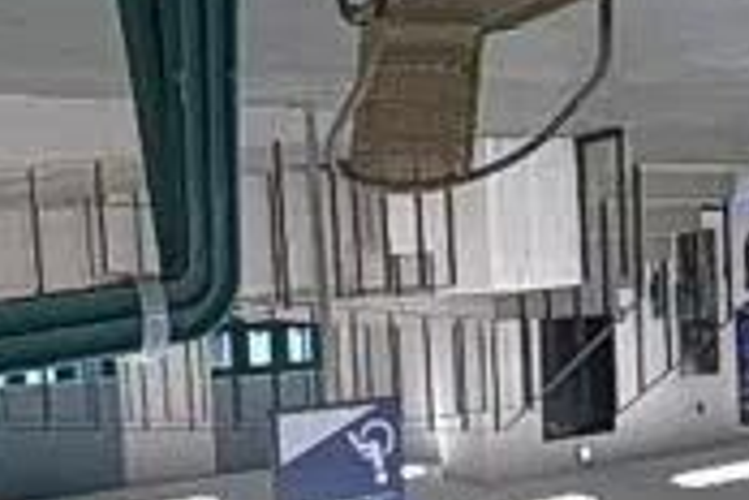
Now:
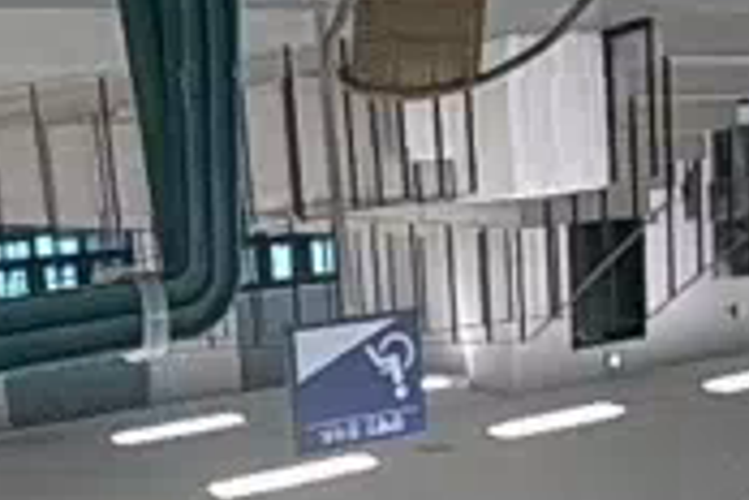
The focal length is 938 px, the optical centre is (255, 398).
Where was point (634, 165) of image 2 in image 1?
[605, 265]
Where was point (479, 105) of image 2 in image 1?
[459, 203]
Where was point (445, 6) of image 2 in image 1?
[440, 108]
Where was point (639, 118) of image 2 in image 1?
[610, 220]
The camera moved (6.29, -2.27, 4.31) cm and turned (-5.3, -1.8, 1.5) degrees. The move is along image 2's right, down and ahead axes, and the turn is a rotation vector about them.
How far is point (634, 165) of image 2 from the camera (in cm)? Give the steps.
In image 1: (605, 265)
Lens distortion: small
Corrected for the turn = (605, 265) rotated by (5.3, 1.8, -1.5) degrees = (641, 163)
Disparity in x = 641 − 634 = 7 px, too small to triangulate
Depth by eye ≈ 581.4 cm
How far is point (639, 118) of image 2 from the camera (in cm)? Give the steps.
In image 1: (610, 220)
Lens distortion: small
Corrected for the turn = (610, 220) rotated by (5.3, 1.8, -1.5) degrees = (647, 115)
Disparity in x = 647 − 639 = 8 px, too small to triangulate
Depth by eye ≈ 568.8 cm
